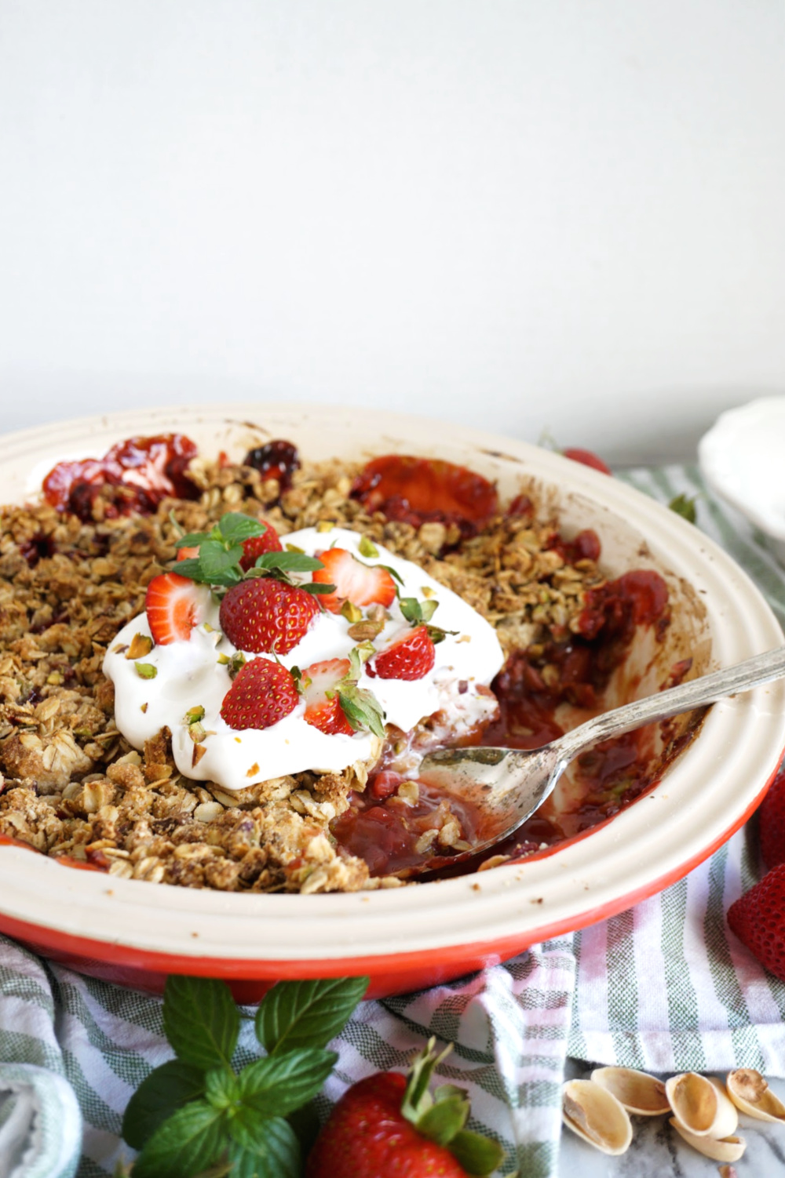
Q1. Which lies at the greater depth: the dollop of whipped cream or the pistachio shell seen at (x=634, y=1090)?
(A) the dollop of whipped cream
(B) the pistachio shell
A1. (A)

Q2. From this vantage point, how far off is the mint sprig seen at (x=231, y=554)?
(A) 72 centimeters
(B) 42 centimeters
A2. (B)

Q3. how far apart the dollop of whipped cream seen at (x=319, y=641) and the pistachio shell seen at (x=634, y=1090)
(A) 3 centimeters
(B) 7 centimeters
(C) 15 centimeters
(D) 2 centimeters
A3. (C)

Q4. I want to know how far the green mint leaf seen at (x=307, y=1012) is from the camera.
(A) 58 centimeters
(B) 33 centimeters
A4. (B)

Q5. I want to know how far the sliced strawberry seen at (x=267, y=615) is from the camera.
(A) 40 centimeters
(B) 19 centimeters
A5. (A)

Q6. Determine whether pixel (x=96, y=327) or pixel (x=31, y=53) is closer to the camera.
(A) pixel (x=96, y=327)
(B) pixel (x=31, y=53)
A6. (B)

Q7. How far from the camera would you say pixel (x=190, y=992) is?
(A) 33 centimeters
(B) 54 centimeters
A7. (A)

